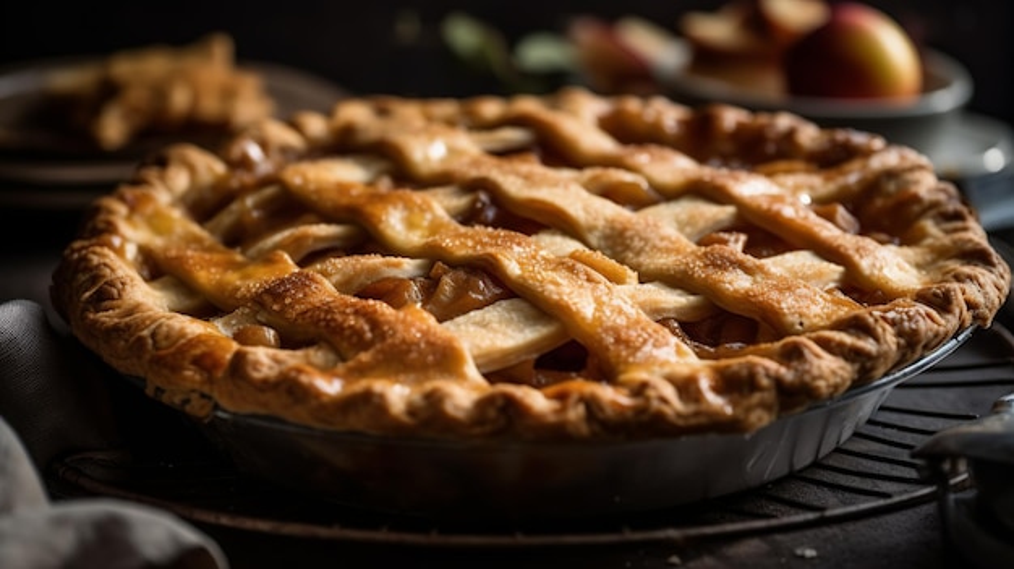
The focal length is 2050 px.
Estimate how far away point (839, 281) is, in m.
0.54
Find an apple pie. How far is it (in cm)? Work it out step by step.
Position in the image: (525, 269)
Edge pixels: (59, 276), (998, 256)
Span in pixels = sqrt((998 - 59)**2 + (276 - 256)**2) = 939 px
Real span ~ 24.5 cm
Depth = focal length * real span / span in pixels = 2050 * 24.5 / 939 = 53.5 cm
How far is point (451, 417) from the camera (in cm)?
47.1
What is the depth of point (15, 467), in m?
0.46
